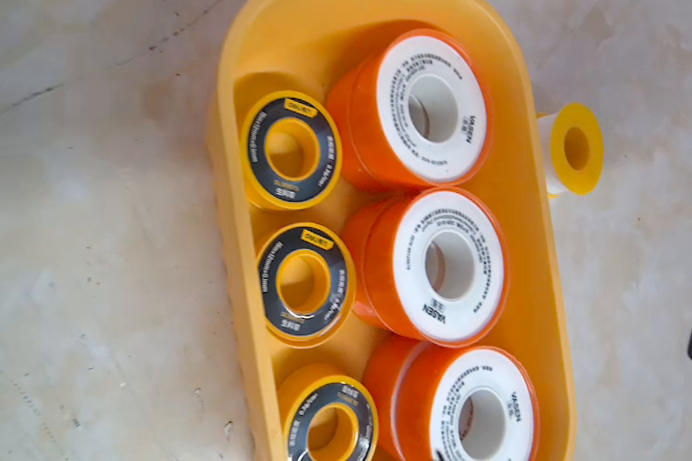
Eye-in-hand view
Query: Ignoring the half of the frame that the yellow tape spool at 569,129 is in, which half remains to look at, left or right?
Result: left
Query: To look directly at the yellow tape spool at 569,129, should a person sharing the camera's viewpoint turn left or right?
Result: right
